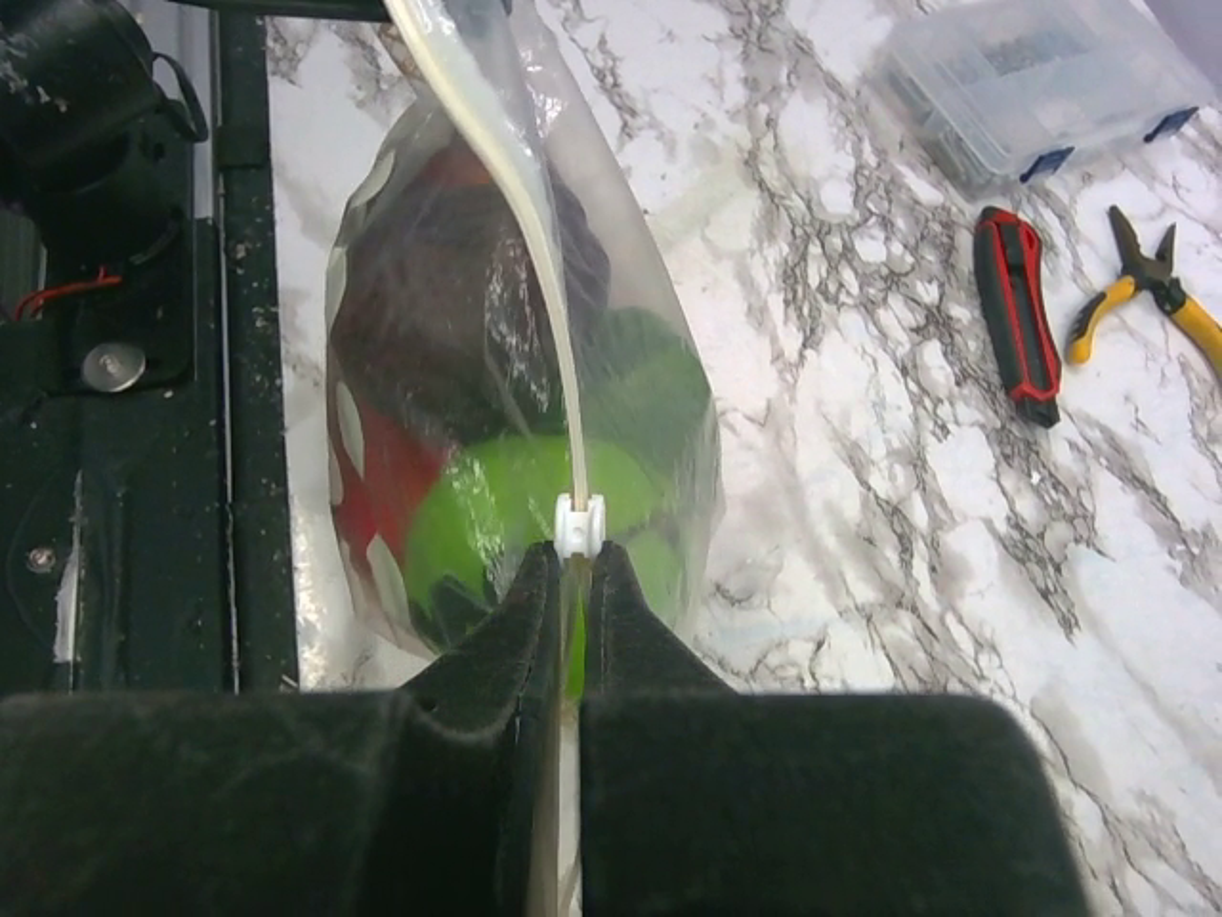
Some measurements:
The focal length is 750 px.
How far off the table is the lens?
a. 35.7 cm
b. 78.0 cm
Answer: a
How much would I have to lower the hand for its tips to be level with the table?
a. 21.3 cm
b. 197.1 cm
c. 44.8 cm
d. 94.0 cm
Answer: a
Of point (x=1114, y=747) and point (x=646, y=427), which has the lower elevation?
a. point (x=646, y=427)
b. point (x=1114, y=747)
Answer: b
